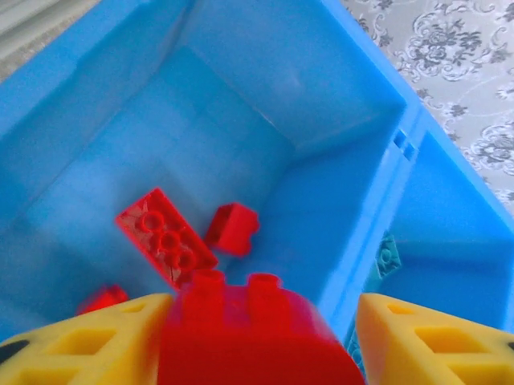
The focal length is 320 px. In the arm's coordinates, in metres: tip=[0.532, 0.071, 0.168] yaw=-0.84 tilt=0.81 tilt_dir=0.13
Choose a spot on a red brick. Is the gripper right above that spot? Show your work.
Red brick: at (242, 338)
Where the gripper would land: (265, 311)
Gap right in the picture: about -0.020 m
Gap up in the picture: about 0.000 m
Picture right, in the arm's axes = (cos(yaw), sin(yaw)) = (cos(-0.84), sin(-0.84)) = (0.667, -0.745)
Picture up, in the arm's axes = (-sin(yaw), cos(yaw)) = (0.745, 0.667)
Move = gap right * picture right + gap up * picture up = -0.020 * (0.667, -0.745) + 0.000 * (0.745, 0.667) = (-0.013, 0.015) m
Goal = tip + move = (0.532, 0.071) + (-0.013, 0.015) = (0.519, 0.086) m
Length of the move = sqrt((-0.013)^2 + 0.015^2) = 0.01985 m
Lined up (within 0.02 m)? 0.01985 < 0.02, so yes
